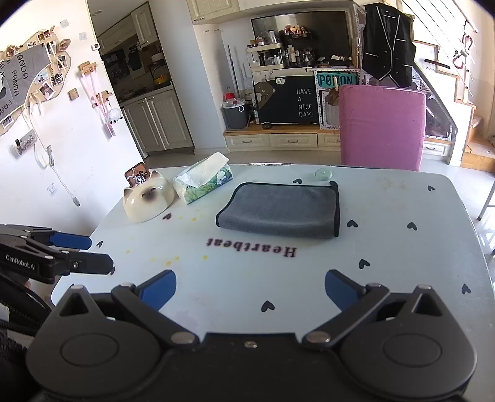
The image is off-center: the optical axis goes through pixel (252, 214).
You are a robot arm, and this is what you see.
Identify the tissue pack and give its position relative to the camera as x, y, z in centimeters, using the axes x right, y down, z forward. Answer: (-12.2, -12.8, 68.2)
